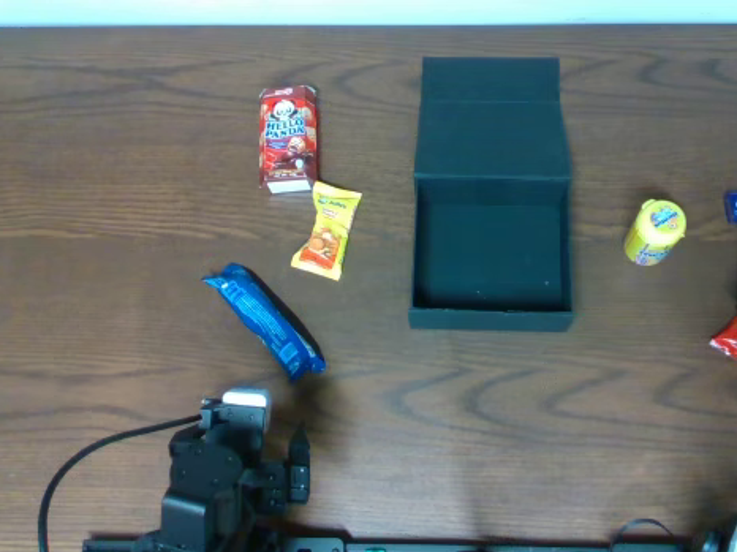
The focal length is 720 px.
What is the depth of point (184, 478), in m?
0.575
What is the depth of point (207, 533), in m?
0.572
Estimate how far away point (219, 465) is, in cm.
59.3
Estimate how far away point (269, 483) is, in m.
0.700
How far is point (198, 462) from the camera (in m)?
0.593
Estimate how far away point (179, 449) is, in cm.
71.4
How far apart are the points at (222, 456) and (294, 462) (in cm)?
12.9
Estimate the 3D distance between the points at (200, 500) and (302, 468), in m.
0.170
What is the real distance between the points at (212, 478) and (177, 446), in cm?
15.2
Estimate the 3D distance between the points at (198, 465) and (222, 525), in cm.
5.3
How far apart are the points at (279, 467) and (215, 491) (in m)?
0.124
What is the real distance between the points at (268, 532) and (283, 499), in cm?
3.9
